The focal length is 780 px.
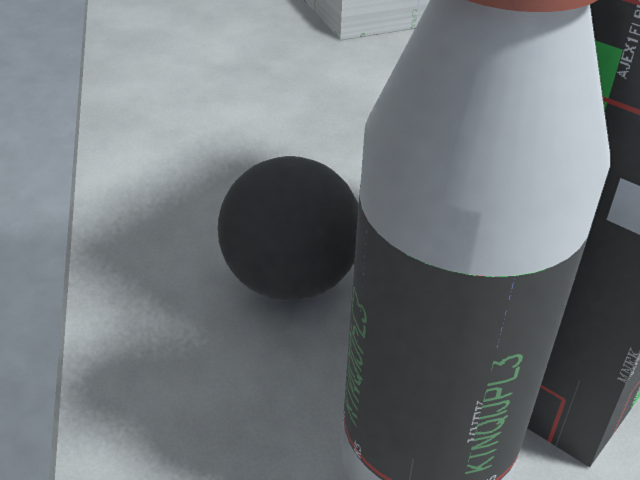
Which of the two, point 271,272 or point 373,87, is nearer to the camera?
point 271,272

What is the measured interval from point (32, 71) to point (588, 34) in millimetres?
1728

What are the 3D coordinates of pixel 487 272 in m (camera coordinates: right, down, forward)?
(0.031, 0.006, 0.146)

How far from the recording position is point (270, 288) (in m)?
0.247

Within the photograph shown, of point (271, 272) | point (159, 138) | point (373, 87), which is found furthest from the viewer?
point (373, 87)

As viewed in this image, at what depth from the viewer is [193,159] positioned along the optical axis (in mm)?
333

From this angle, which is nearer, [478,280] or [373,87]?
[478,280]

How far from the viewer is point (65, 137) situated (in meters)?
1.495

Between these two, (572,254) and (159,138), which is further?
(159,138)

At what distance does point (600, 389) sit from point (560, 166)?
0.294 feet

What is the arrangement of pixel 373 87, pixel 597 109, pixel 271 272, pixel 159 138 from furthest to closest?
1. pixel 373 87
2. pixel 159 138
3. pixel 271 272
4. pixel 597 109

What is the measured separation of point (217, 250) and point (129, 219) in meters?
0.040

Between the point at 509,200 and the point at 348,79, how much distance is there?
0.873 feet

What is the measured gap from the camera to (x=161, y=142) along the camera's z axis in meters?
0.343

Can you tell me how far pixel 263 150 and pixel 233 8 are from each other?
150 mm

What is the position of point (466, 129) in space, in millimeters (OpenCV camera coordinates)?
(25, -19, 134)

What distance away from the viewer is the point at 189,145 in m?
0.342

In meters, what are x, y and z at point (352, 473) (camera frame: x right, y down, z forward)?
(0.009, 0.063, 0.211)

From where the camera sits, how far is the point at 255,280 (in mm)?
247

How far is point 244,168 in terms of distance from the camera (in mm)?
329

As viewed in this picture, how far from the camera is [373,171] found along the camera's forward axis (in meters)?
0.150

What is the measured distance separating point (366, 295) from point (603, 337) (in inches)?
2.60

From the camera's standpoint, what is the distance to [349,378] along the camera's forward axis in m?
0.195
